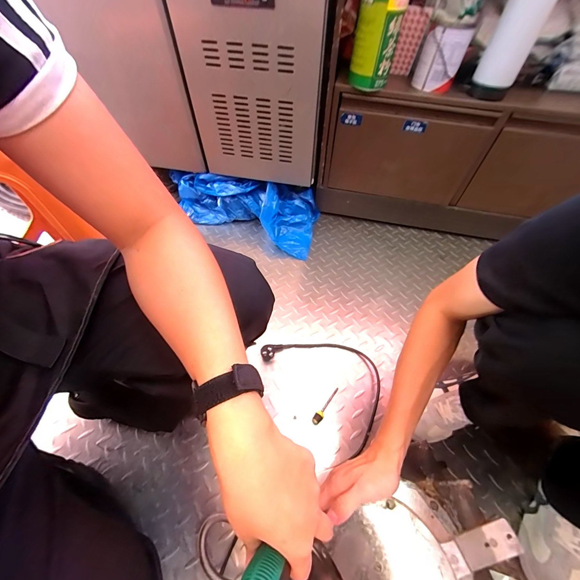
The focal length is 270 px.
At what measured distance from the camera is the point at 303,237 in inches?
36.87

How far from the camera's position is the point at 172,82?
2.298ft

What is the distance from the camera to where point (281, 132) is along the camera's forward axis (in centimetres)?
74.0

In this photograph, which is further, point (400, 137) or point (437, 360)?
point (400, 137)

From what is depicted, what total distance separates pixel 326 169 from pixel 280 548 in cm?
90.3

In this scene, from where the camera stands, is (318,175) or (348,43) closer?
(348,43)

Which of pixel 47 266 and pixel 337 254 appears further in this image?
pixel 337 254

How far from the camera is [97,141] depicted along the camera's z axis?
0.211 m

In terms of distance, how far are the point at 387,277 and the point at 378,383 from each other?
340mm

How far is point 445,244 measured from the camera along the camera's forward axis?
920mm

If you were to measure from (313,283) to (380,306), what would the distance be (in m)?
0.210

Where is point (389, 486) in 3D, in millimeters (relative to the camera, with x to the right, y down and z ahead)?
(130, 256, 351)

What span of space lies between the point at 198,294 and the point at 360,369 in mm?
526

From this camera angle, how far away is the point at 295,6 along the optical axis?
1.722 feet

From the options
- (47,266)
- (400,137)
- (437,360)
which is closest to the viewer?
(47,266)

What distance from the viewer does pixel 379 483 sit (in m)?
0.349

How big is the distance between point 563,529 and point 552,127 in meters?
0.841

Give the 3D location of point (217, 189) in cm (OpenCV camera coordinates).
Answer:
(-24.5, -34.1, 91.2)

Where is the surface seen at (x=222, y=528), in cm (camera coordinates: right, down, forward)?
(-12.4, 44.0, 49.7)

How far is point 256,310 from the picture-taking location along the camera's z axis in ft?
1.087

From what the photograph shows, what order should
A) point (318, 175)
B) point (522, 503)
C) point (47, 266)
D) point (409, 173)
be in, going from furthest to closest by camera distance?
point (318, 175)
point (409, 173)
point (522, 503)
point (47, 266)

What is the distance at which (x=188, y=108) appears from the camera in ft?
2.434

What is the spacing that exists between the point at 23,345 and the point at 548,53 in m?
1.181
